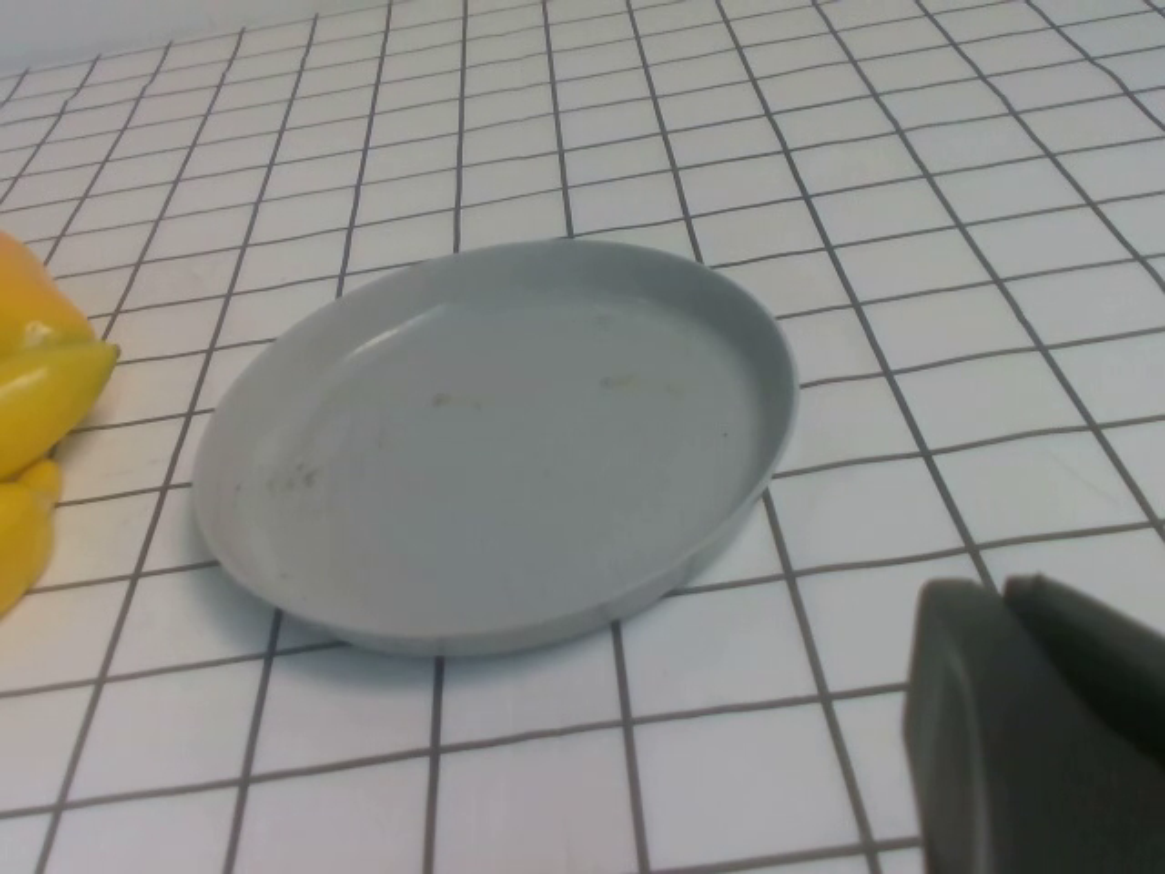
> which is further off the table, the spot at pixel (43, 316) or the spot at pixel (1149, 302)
The spot at pixel (43, 316)
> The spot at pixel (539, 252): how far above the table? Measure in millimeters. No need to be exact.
Approximately 17 mm
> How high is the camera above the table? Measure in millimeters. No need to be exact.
Approximately 229 mm
